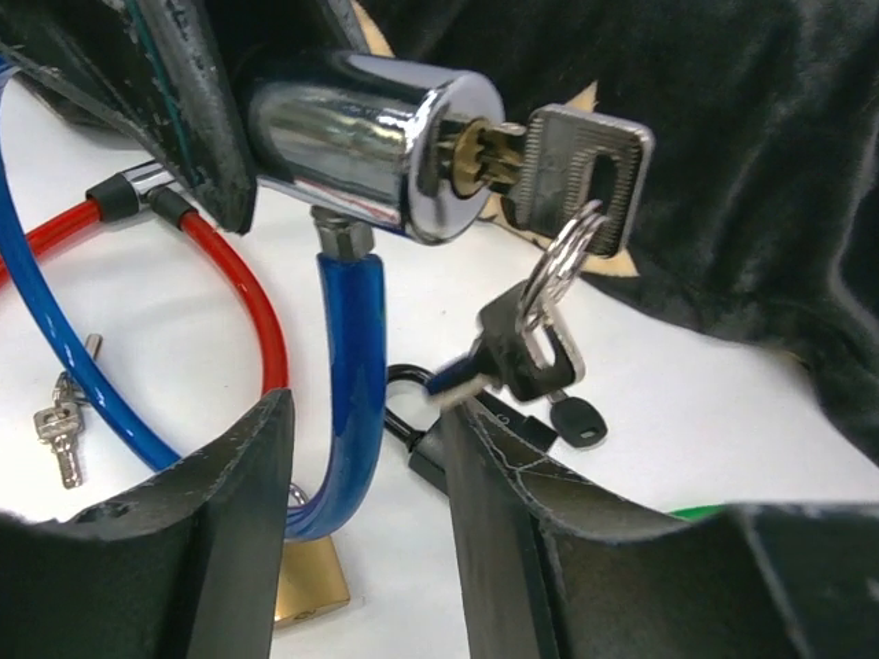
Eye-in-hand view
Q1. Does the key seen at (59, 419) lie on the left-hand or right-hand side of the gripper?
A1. left

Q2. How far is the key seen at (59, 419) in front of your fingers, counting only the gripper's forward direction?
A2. about 0.053 meters

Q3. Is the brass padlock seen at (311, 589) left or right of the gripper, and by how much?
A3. 0.022 meters to the left

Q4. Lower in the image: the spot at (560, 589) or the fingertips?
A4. the spot at (560, 589)

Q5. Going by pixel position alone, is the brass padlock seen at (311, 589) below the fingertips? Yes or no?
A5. yes

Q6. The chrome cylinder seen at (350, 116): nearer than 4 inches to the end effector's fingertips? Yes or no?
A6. yes

